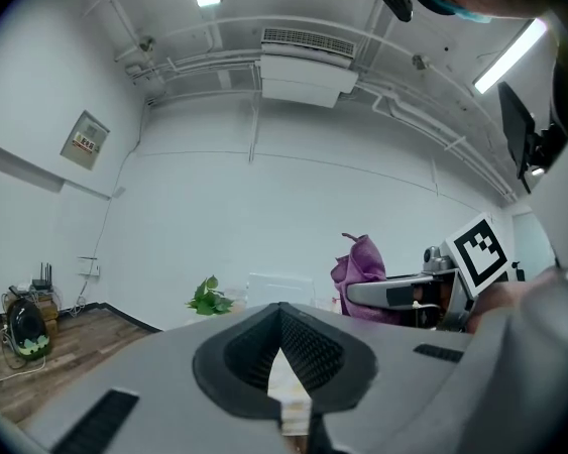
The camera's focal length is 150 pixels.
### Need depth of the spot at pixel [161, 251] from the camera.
131.1 centimeters

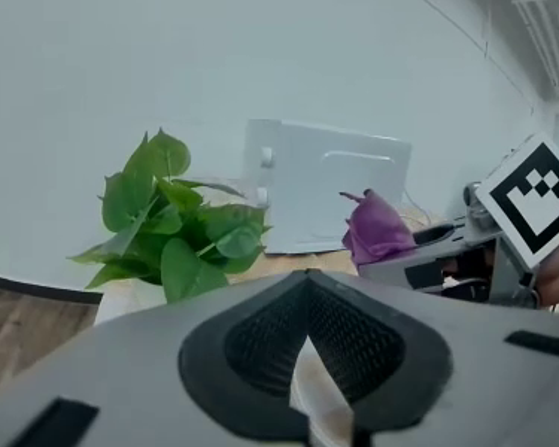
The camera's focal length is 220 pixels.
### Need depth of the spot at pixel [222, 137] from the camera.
94.1 centimeters

